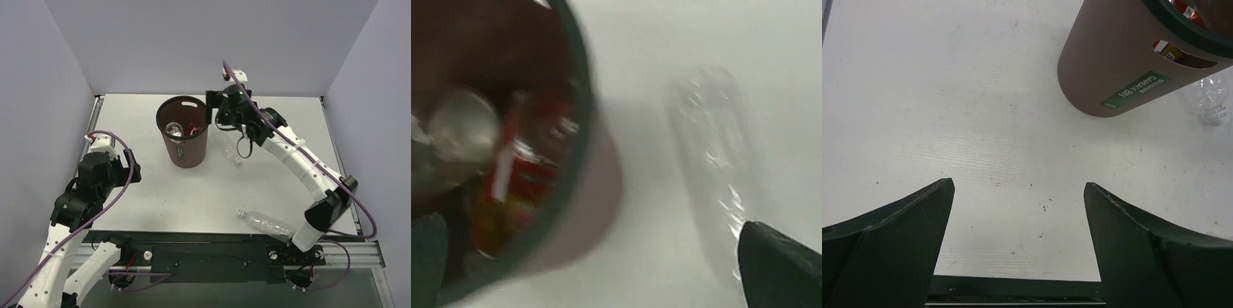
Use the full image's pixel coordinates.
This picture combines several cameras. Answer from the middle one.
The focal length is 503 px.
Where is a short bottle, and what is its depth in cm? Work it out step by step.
Pixel: (715, 149)
Opposite edges: (687, 186), (756, 168)
Size in pixels = sqrt((756 - 687)^2 + (186 - 168)^2) = 71 px
Physical size: about 6.1 cm
Distance from the camera = focal length * physical size / size in pixels = 503 * 6.1 / 71 = 43.2 cm
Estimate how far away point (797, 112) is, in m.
0.437
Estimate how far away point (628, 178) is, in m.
0.453
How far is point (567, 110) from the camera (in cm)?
30.4
